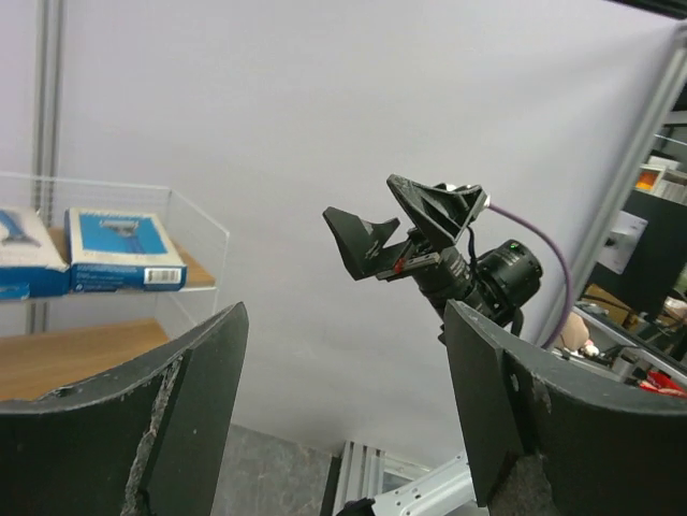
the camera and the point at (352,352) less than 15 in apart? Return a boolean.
false
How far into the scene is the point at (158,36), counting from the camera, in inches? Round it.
approx. 28 in
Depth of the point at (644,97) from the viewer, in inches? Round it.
approx. 27 in
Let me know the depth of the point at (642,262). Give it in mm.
approx. 787 mm
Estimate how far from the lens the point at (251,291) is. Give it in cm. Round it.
approx. 84 cm
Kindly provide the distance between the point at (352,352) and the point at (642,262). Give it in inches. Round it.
approx. 23 in
